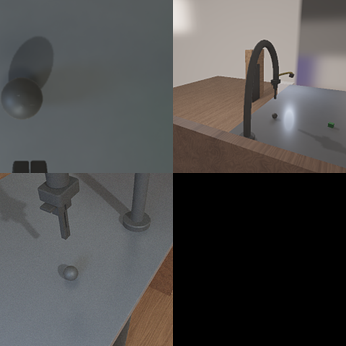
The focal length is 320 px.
1. Which is at less depth: the ball near [21, 98] or the surface at [20, 152]? Answer in JSON.
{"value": "ball near [21, 98]"}
2. Find the distance between the surface at [90, 17] and the camera. Report lengths in millimeters. Answer in JSON.
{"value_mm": 306}
3. Guess how far the surface at [46, 130] is from the lens. Report lengths in millimeters. Answer in JSON.
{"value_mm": 330}
4. Please report the distance between the lens and the surface at [112, 19]. Report lengths in millimeters. Answer in JSON.
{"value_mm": 311}
5. Give me the depth of the surface at [159, 72]. Report lengths in millimeters. Answer in JSON.
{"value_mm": 339}
6. Report the depth value at the surface at [104, 55]. Report lengths in millimeters. Answer in JSON.
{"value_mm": 320}
